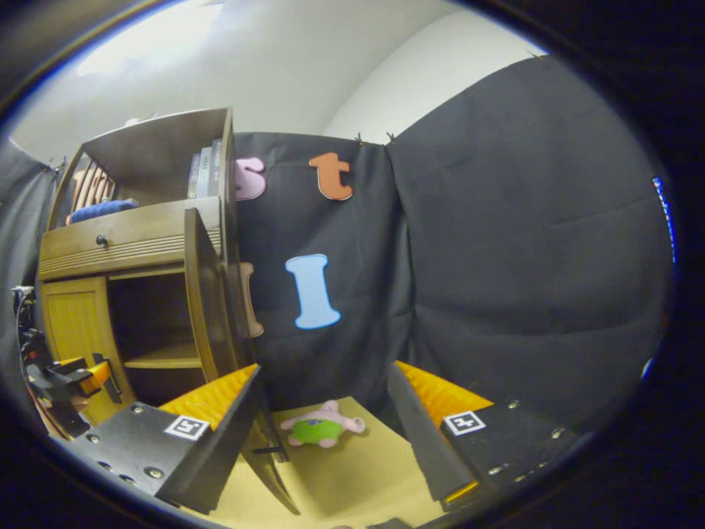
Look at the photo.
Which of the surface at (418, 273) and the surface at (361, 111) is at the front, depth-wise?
surface at (418, 273)
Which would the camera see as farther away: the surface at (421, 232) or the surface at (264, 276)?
surface at (421, 232)
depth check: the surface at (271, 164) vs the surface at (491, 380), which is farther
surface at (271, 164)
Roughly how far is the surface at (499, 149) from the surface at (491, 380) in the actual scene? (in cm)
81.2
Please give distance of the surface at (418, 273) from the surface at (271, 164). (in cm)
77.9
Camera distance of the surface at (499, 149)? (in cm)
57.3
